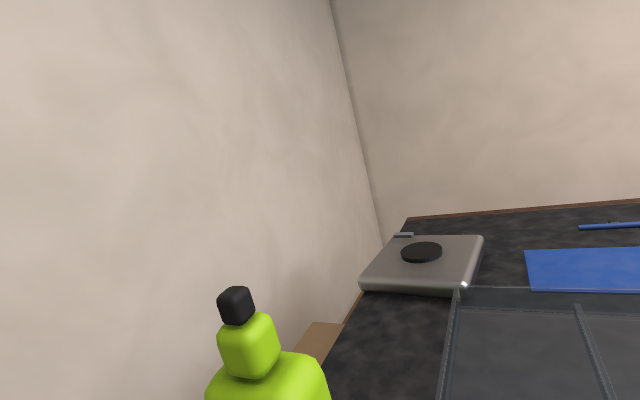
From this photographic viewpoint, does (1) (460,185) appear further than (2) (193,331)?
Yes

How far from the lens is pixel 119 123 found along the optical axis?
970 millimetres

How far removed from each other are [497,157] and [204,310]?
2.06 metres

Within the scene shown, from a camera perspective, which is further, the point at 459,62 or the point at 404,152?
the point at 404,152

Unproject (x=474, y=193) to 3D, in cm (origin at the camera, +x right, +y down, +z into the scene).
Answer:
(111.2, -4.7, 239.1)

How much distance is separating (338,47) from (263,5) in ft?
2.99

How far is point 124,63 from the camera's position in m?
1.00

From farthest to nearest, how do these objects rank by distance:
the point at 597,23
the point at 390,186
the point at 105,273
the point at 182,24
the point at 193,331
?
1. the point at 390,186
2. the point at 597,23
3. the point at 182,24
4. the point at 193,331
5. the point at 105,273

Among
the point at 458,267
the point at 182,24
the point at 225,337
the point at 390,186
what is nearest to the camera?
the point at 225,337

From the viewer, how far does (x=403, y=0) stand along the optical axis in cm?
220.5

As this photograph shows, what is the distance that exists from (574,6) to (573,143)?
2.527ft

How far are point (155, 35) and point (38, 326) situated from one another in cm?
91.2

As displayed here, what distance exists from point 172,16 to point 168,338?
1091 millimetres

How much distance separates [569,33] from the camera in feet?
6.22

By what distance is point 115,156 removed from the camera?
94.9 cm

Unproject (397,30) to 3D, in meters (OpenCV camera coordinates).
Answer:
(0.531, -1.162, 2.276)

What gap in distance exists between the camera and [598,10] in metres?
1.82

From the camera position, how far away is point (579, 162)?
2.06m

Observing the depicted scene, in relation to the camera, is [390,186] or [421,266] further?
[390,186]

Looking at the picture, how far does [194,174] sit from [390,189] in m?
1.79

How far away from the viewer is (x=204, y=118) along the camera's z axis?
1255 millimetres

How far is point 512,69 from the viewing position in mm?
2065

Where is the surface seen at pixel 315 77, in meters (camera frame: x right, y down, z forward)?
(-0.028, -0.771, 2.091)
